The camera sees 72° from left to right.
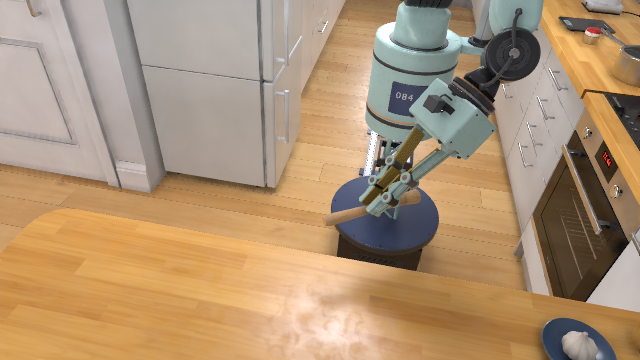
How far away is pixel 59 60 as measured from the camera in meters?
1.988

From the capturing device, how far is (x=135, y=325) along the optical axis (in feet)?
2.581

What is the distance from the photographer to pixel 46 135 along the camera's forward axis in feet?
7.585

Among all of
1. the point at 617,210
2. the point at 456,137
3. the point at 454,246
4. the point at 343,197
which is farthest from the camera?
the point at 454,246

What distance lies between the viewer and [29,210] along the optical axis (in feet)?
7.381

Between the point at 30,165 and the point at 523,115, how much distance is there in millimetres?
2753

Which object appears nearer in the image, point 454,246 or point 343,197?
point 343,197

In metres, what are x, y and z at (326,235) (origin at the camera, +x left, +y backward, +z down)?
(-0.033, -2.216, 0.280)

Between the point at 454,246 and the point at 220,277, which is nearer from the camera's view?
the point at 220,277

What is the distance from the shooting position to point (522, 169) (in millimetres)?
2248

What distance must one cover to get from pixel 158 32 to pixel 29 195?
3.847 ft

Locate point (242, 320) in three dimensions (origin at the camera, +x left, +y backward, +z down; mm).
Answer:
(142, -805, 258)

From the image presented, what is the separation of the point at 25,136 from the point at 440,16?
2201 millimetres

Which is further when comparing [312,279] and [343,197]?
[343,197]

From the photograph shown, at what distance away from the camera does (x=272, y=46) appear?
6.222 feet

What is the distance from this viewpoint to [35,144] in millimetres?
2363

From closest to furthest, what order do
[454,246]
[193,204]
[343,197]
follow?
1. [343,197]
2. [454,246]
3. [193,204]

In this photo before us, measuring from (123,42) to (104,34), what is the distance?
0.092 metres

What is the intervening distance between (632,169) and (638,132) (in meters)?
0.221

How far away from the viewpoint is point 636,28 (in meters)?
2.123

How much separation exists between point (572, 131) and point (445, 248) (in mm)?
793

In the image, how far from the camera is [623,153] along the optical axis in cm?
128.6

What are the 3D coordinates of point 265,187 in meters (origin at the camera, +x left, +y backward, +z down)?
(0.308, -2.476, 0.042)
